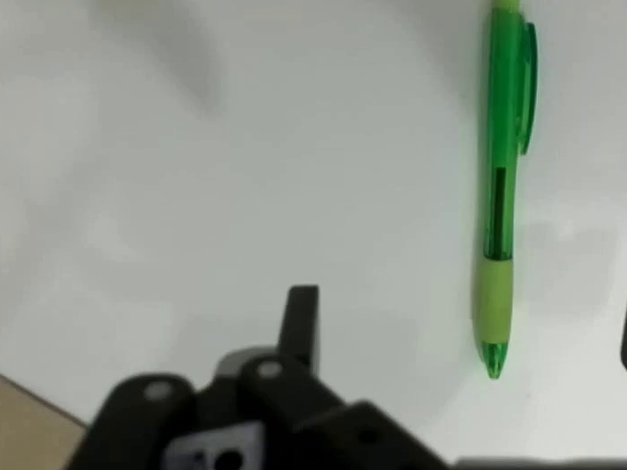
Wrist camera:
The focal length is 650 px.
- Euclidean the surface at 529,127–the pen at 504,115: 1.1 cm
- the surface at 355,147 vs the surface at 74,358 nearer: the surface at 355,147
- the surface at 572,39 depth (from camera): 20.2 cm
